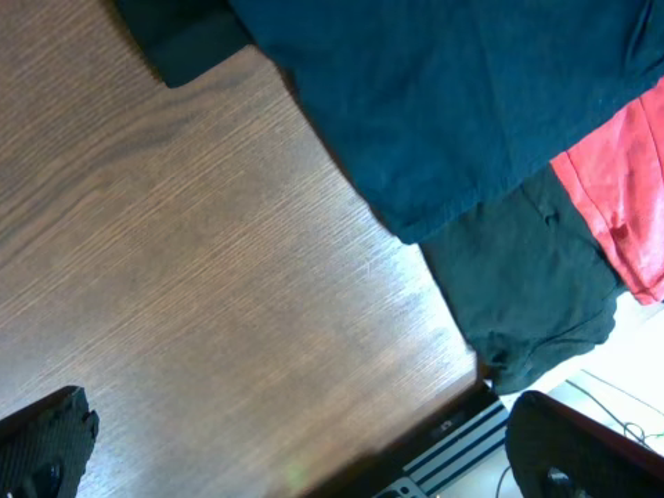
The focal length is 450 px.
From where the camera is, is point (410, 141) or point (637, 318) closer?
point (410, 141)

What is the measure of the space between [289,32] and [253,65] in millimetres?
28

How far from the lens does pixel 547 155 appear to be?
0.298m

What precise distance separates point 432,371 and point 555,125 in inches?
8.19

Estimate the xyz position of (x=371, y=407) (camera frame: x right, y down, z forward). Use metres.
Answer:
(0.032, 0.131, 0.375)

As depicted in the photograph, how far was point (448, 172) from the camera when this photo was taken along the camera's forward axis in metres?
0.293

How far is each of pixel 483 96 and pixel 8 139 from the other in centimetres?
26.6

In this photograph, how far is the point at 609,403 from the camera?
1.496 ft

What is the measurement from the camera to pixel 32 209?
0.241 meters

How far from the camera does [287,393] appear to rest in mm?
344

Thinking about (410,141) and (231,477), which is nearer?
(410,141)

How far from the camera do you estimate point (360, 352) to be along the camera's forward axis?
13.74 inches

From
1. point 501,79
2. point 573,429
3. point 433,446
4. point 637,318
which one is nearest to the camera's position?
point 573,429

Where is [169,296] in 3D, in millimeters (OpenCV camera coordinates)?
(-106, 31, 285)

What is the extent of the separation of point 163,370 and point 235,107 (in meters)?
0.184

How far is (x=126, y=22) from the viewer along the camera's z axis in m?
0.209

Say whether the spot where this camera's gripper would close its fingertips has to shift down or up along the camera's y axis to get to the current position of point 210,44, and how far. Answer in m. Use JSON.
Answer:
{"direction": "up", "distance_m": 0.139}

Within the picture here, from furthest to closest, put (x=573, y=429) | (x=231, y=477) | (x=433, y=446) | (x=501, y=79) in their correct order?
(x=433, y=446)
(x=231, y=477)
(x=501, y=79)
(x=573, y=429)

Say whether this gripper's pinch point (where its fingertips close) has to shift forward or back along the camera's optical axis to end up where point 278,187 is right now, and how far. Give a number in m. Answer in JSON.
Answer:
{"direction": "forward", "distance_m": 0.185}

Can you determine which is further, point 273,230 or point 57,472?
point 273,230

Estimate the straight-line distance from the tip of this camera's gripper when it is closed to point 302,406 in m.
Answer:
0.273

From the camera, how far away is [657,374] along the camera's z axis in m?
0.459

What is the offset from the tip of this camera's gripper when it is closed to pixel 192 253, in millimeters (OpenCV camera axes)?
(-81, -31, 185)

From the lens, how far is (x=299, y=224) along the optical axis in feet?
0.961

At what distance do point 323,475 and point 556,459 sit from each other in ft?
1.151

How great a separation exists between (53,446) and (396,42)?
0.242 metres

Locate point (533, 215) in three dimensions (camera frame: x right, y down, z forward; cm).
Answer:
(14.2, -2.4, 32.8)
